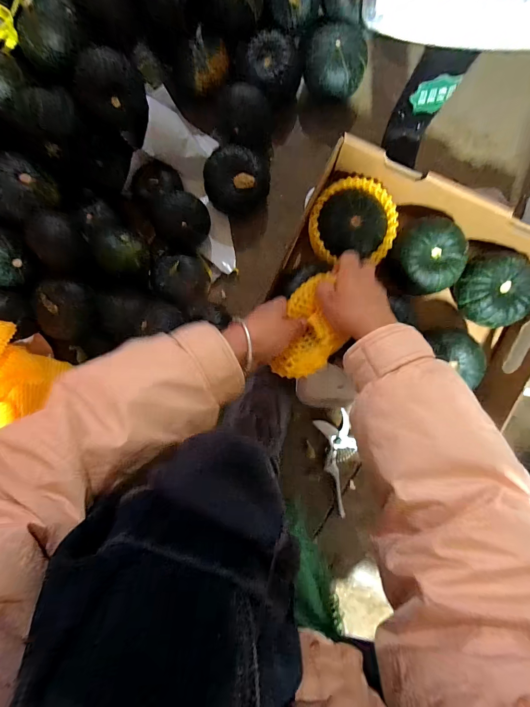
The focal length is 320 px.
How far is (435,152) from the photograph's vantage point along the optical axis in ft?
1.846

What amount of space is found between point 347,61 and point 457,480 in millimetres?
589

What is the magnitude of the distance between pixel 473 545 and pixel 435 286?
30.2cm

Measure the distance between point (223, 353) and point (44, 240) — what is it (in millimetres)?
371

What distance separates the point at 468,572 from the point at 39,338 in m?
0.629

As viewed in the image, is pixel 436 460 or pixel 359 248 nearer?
pixel 436 460

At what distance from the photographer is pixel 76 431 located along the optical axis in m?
0.240

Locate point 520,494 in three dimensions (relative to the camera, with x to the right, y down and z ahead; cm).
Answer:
(18.5, 10.3, 22.9)

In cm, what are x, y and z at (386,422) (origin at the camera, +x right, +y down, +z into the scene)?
(10.2, 5.8, 26.6)

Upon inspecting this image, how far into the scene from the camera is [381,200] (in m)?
0.414

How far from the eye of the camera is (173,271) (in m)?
0.521

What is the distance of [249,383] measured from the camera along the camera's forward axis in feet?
1.781

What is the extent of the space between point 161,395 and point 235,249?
378mm

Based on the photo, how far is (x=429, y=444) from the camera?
0.244 meters

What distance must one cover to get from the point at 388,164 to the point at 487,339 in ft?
0.946

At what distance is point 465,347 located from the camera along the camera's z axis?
1.352 ft

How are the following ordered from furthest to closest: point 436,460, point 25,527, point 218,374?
point 218,374, point 436,460, point 25,527

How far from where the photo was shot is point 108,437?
242 millimetres

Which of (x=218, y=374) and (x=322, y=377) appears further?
(x=322, y=377)

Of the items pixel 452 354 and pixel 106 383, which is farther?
pixel 452 354

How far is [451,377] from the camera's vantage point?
271mm

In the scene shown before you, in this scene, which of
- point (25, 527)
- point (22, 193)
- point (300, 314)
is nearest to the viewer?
point (25, 527)

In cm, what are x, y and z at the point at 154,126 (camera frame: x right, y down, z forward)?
(-16.1, -33.2, 46.1)
